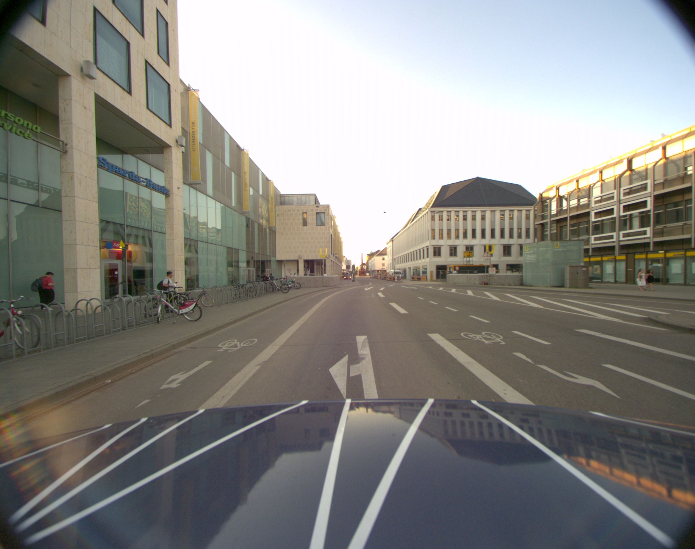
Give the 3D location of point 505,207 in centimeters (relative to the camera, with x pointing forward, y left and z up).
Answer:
(4361, -2790, 1243)

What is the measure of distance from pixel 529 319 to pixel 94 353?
36.5 ft

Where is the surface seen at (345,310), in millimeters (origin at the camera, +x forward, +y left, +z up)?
(10212, 147, -1403)

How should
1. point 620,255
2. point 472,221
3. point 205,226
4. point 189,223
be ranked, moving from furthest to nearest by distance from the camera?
1. point 472,221
2. point 620,255
3. point 205,226
4. point 189,223

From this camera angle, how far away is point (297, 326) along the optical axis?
7685 mm

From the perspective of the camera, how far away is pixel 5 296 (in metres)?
9.73

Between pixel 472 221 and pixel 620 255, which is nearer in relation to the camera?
pixel 620 255

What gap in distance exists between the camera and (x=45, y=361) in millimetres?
4875

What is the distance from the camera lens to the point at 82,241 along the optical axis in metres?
9.51

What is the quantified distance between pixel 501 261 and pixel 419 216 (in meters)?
17.5

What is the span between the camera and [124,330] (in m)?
6.77

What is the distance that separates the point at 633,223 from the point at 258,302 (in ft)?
115

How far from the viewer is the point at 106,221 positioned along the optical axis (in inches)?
540

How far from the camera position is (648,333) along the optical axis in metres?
5.58

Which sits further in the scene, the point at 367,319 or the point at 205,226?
the point at 205,226

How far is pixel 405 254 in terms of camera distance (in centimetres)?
6464

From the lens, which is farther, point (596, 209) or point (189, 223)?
point (596, 209)

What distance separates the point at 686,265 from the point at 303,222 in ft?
146

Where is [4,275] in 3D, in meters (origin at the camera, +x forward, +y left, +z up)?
(9.71, 13.69, 0.08)

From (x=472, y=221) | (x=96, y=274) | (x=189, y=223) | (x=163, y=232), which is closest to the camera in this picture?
(x=96, y=274)

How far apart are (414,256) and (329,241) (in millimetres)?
20984

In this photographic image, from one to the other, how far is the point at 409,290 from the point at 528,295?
7682mm

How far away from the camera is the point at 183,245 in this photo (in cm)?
1519
